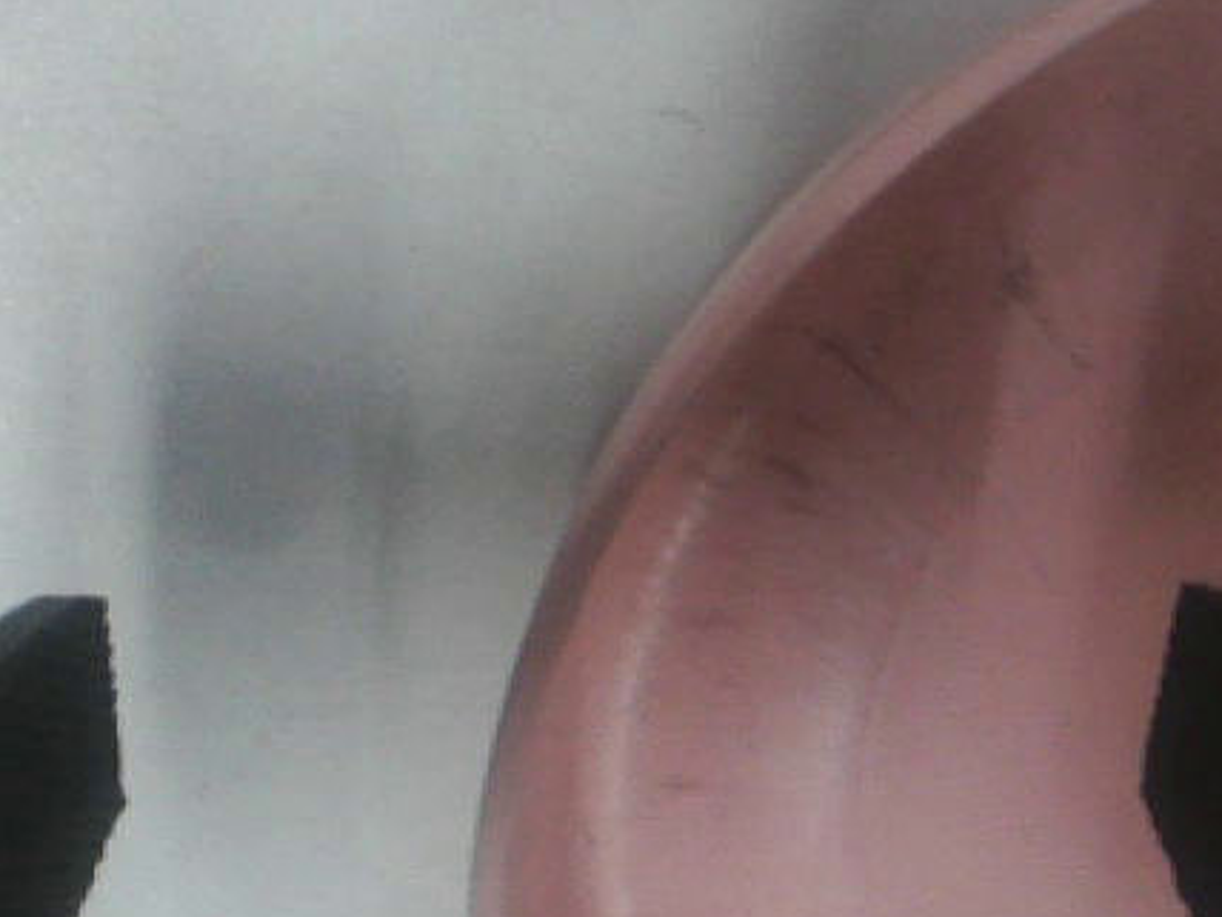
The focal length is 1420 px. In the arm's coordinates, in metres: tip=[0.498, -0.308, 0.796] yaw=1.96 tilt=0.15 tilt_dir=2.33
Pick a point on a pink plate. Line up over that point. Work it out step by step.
Pink plate: at (1103, 338)
Spot straight below the gripper: (592, 531)
Error right in the picture ≈ 0.056 m
Error up in the picture ≈ 0.018 m
Picture right, in the arm's axes = (cos(yaw), sin(yaw)) = (cos(1.96), sin(1.96)) = (-0.379, 0.925)
Picture up, in the arm's axes = (-sin(yaw), cos(yaw)) = (-0.925, -0.379)
Move = error right · picture right + error up · picture up = 0.056 · (-0.379, 0.925) + 0.018 · (-0.925, -0.379) = (-0.038, 0.045) m
New position = tip + move = (0.498, -0.308) + (-0.038, 0.045) = (0.460, -0.263) m
Distance to move = √((-0.038)² + 0.045²) = 0.059 m
Lined up to begin with (within 0.02 m)? 0.059 ≥ 0.02, so no
